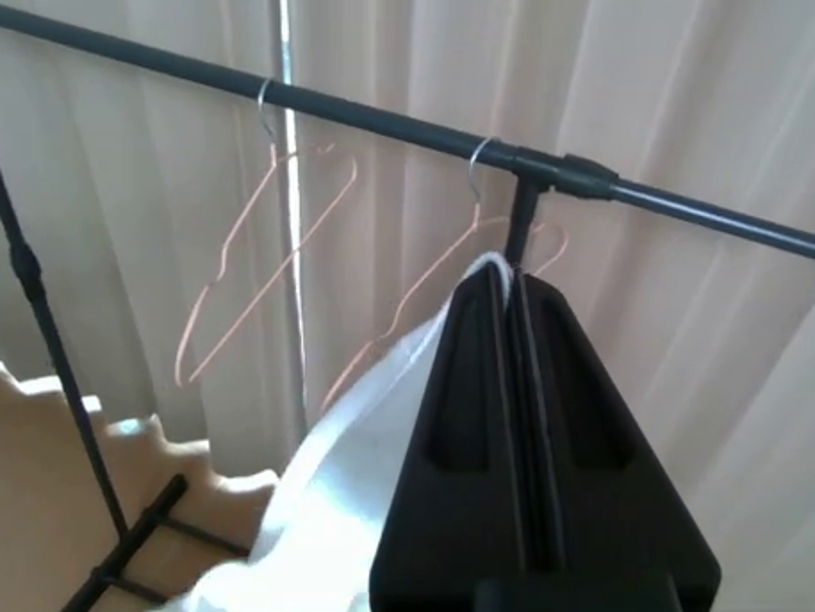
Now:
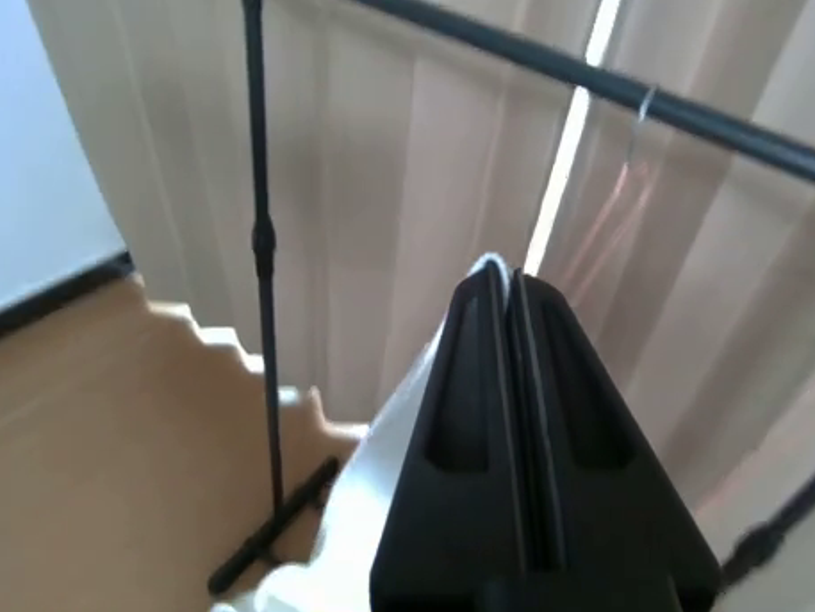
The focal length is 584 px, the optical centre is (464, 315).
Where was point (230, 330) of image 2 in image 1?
[54, 378]
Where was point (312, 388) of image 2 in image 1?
[152, 415]
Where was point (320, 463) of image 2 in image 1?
[167, 482]
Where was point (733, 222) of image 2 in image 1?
[430, 183]
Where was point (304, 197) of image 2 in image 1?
[84, 224]
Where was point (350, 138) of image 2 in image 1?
[109, 160]
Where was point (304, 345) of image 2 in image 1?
[128, 371]
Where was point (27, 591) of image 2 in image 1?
out of view
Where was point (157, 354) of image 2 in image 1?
out of view
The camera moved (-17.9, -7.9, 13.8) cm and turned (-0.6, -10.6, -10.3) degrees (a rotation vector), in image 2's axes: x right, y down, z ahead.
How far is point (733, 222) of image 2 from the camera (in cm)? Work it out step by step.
In image 1: (430, 183)
Lens distortion: small
With the camera's turn undone = (430, 183) rotated by (0.6, 10.6, 10.3) degrees = (563, 181)
Parallax in x = 563 − 733 = -170 px
Pixels from centre = 563 − 464 = 99 px
Depth = (focal length × move right − pixels from centre × move ahead) / parallax = (584 × (-17.9) − 99 × 13.8) / (-170) = (-10453.6 − 1366.2) / (-170) = -11819.8 / (-170) = 69.5 cm
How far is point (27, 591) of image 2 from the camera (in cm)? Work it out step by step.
In image 1: out of view, so can't triangulate
Estimated depth ≈ 118.2 cm
